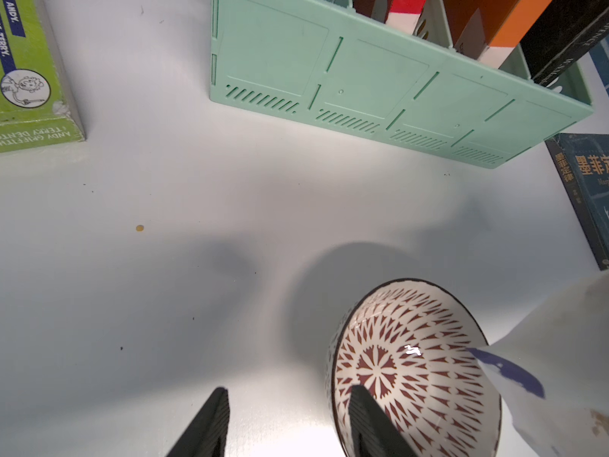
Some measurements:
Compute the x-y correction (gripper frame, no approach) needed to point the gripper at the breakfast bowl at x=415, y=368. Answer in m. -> right by 0.093, down by 0.074
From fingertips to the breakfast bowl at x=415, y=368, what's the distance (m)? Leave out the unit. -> 0.138
